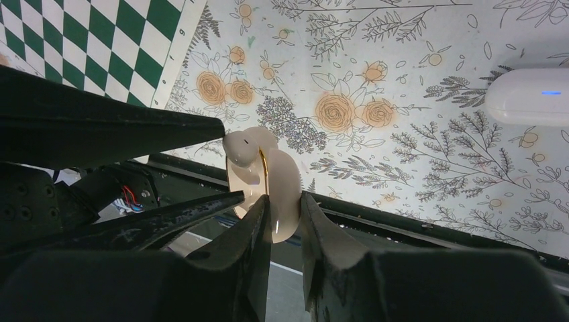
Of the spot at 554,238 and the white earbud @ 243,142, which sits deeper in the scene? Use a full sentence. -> Of the two, the spot at 554,238 and the white earbud @ 243,142, the farther is the spot at 554,238.
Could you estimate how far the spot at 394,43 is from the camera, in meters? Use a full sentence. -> Seen from the camera, the spot at 394,43 lies at a depth of 0.235 meters.
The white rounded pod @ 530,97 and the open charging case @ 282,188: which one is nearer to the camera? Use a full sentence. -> The nearer to the camera, of the white rounded pod @ 530,97 and the open charging case @ 282,188, is the open charging case.
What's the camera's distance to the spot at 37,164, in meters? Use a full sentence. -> The distance between the lens and the spot at 37,164 is 0.104 meters.
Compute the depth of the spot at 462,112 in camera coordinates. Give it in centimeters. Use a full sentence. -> The camera is separated from the spot at 462,112 by 24.1 centimeters.
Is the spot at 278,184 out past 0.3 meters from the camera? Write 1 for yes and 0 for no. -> 0
